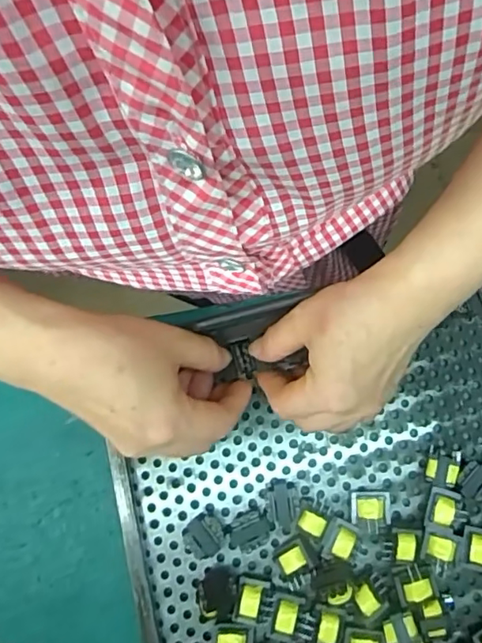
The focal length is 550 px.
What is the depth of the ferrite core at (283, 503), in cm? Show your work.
Opposite edges: (279, 479), (286, 534)
Real span ≈ 3.4 cm
Apparent span = √((286 − 279)² + (534 − 479)²) = 55 px
Distance from the camera = focal length × real span / apparent span = 550 × 3.4 / 55 = 34.0 cm
